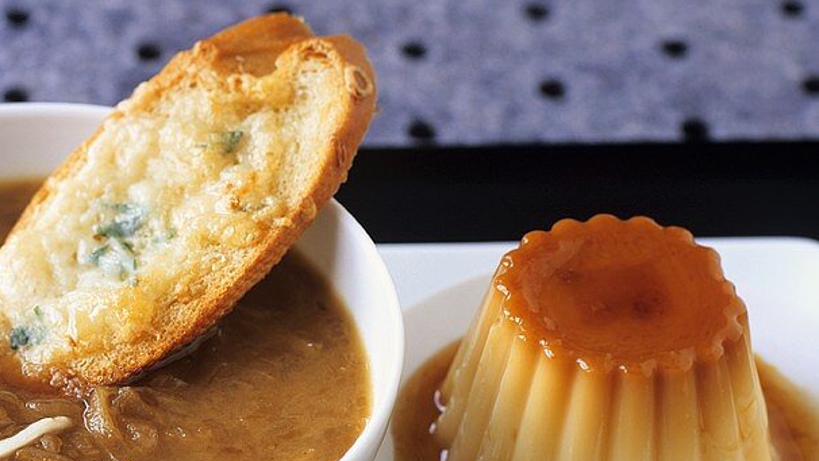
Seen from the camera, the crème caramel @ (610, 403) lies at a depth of 50.0 centimetres.
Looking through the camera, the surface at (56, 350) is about 50.5 centimetres away.
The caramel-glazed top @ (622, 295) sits 51.3 centimetres from the camera.
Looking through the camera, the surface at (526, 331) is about 50.5 centimetres away.
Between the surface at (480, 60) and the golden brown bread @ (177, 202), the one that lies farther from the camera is the surface at (480, 60).
